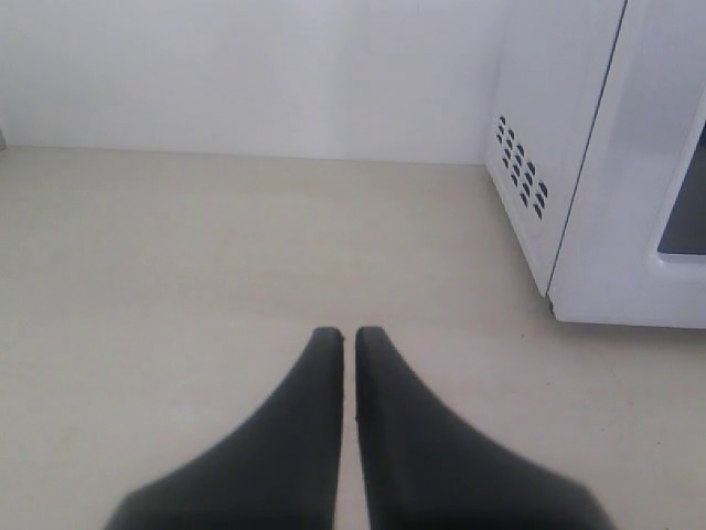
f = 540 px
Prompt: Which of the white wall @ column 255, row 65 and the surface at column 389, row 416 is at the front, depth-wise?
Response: the surface at column 389, row 416

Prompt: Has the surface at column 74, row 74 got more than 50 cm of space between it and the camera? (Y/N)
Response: Y

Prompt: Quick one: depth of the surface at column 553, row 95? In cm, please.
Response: approximately 42.7 cm

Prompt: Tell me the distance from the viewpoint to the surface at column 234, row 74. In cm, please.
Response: approximately 63.3 cm

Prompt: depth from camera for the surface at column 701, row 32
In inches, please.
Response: approximately 11.4 in

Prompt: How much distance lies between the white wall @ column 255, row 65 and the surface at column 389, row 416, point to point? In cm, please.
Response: approximately 60.4 cm

